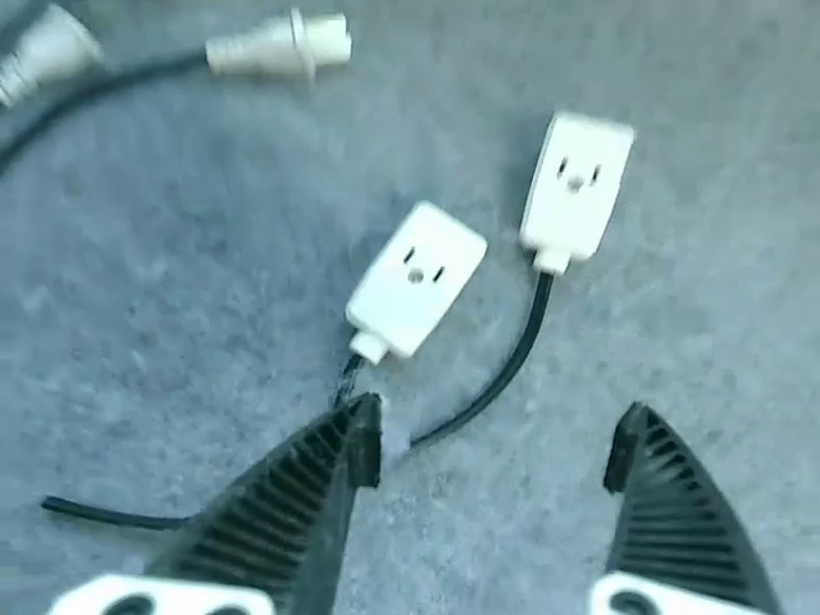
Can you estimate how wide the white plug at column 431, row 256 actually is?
3.2 cm
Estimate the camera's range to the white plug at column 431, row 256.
21.2 cm
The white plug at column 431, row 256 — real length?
6.2 cm
